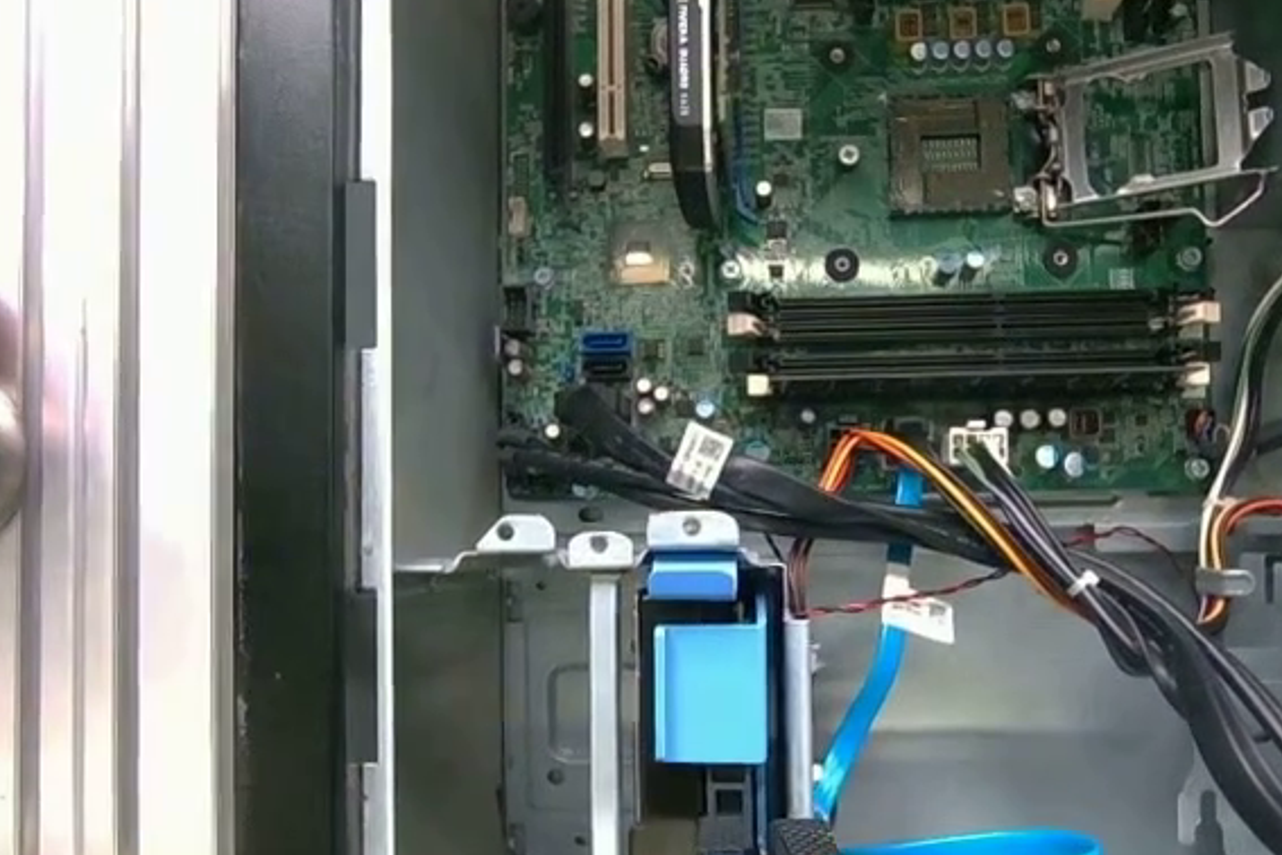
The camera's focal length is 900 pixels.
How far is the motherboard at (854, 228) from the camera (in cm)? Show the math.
Real span ~ 24.1 cm
Edges: (503, 228), (1206, 228)
Span in the image = 1206 - 503 = 703 px
Depth = focal length * real span / span in the image = 900 * 24.1 / 703 = 30.9 cm
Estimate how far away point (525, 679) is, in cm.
32.8
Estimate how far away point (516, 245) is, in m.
0.318
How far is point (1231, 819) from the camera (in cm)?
25.7
